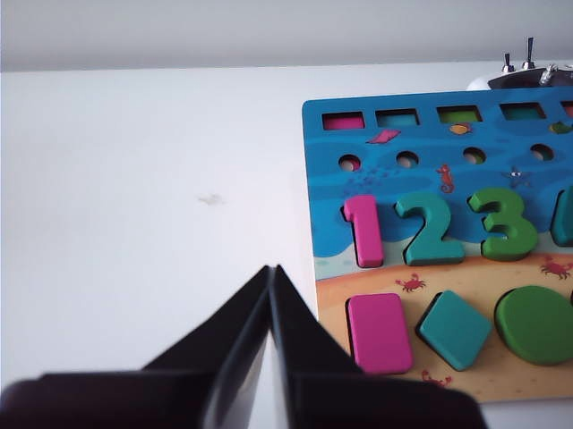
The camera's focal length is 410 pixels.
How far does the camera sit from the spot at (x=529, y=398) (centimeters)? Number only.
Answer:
16.4
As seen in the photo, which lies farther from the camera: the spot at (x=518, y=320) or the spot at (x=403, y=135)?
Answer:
spot at (x=403, y=135)
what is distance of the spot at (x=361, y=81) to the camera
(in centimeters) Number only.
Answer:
41.3
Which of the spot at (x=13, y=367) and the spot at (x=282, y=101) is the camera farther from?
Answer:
spot at (x=282, y=101)
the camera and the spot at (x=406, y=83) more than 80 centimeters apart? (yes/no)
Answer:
No.
